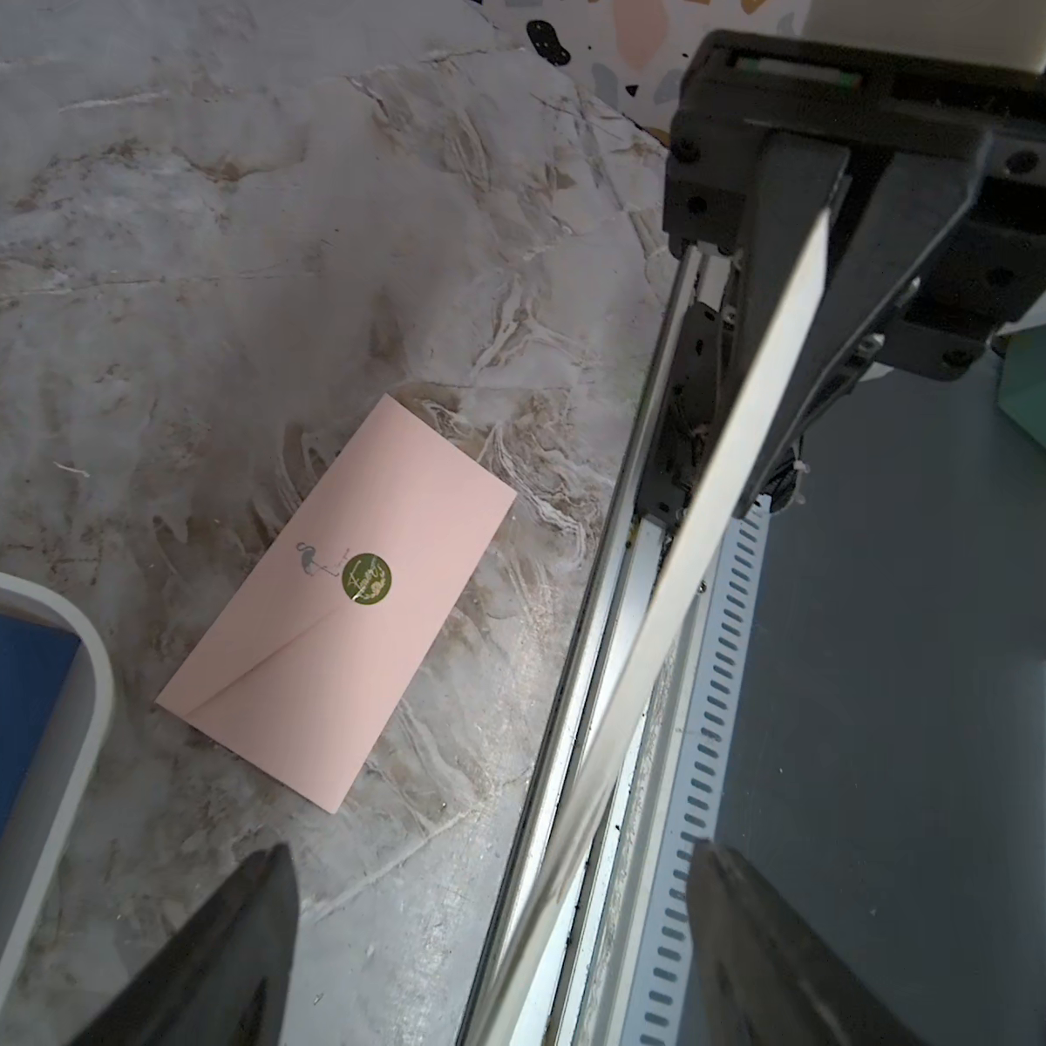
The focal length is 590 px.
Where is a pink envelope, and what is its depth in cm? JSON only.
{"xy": [291, 681], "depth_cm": 33.1}
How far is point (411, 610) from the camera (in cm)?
36.5
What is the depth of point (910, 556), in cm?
53.4
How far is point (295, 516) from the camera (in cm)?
35.4
